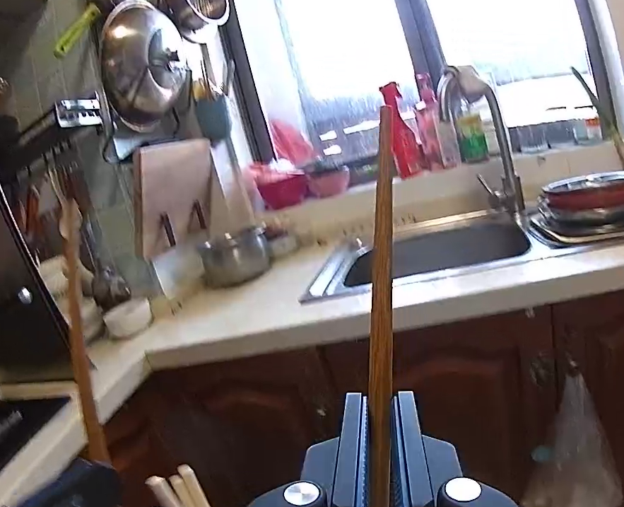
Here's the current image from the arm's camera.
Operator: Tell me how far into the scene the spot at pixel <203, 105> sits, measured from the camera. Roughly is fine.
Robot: 149 cm
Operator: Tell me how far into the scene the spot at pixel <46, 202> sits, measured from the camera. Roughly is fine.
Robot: 128 cm
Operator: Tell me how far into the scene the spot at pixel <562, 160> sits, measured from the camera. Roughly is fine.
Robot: 127 cm
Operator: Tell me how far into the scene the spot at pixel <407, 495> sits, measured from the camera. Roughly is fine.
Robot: 8 cm
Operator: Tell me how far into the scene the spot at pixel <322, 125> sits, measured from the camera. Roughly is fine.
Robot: 190 cm
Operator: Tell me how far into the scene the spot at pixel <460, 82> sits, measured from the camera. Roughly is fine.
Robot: 115 cm
